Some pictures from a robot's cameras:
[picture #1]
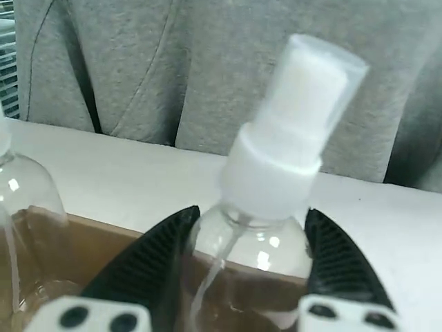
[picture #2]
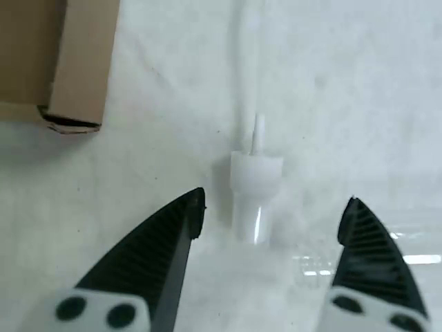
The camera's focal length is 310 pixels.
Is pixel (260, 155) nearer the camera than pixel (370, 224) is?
No.
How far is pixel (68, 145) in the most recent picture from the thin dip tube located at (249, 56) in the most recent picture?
Estimated: 4.0 inches.
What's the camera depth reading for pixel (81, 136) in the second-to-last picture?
Maybe 12.9 inches.
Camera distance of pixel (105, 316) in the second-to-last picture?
I'd say 2.8 inches.
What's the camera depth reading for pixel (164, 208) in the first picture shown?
It's roughly 9.6 inches from the lens.
